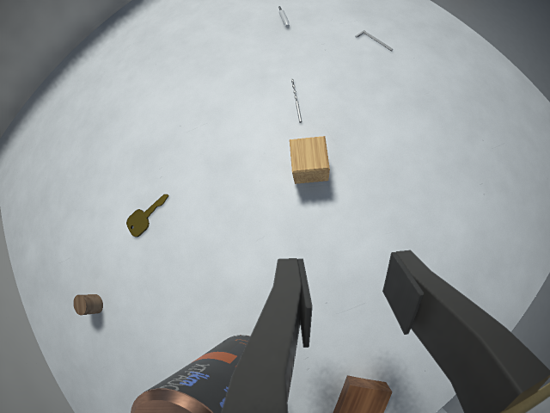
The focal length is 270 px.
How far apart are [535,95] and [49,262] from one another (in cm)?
68.3

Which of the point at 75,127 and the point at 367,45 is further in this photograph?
the point at 75,127

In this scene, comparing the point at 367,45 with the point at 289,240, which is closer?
the point at 289,240

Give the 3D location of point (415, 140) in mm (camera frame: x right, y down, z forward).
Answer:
(137, -64, 238)

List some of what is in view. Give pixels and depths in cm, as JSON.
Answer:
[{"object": "hex key", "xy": [375, 39], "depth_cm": 27.1}, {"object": "plug", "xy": [284, 17], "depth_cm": 29.2}, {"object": "cylinder", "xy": [88, 304], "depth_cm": 22.3}, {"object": "block", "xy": [309, 159], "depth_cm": 21.7}, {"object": "can", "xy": [196, 383], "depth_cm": 10.8}]

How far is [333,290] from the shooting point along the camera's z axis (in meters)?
0.219

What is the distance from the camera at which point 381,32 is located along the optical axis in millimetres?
276

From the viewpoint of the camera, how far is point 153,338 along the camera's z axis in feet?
0.753

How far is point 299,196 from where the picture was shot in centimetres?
24.2

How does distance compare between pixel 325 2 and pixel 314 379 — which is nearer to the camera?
pixel 314 379

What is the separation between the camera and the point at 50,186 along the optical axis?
29.8 centimetres

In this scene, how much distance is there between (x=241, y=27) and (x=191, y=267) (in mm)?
299

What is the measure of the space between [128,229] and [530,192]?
43.5 centimetres

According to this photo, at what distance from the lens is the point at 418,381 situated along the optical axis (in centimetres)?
18.6

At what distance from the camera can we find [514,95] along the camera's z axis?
0.762 feet

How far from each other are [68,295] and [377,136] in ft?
1.277

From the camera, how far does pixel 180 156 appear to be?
270mm

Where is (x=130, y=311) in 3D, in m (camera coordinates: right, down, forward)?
(-0.147, 0.106, 0.239)
